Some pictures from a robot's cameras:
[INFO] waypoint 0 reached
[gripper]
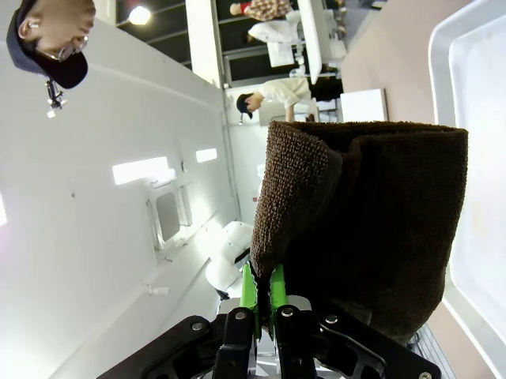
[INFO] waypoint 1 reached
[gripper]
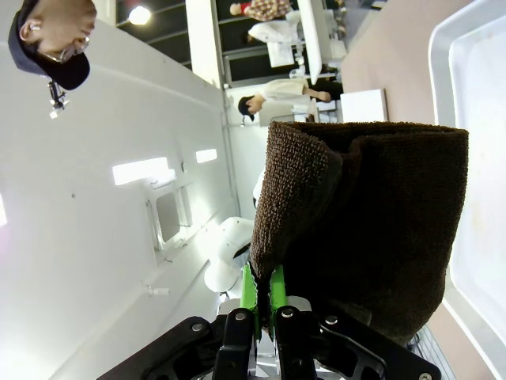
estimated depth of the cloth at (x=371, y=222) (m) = 0.13
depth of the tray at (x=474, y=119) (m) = 0.25
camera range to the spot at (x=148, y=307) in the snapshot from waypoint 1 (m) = 2.56
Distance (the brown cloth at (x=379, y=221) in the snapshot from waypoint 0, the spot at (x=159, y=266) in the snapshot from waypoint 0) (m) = 3.04
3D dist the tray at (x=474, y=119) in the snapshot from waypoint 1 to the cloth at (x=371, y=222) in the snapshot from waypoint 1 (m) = 0.26
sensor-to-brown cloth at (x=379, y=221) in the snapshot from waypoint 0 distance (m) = 0.13
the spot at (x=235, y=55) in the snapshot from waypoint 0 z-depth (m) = 5.21
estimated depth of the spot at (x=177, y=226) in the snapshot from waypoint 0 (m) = 3.38
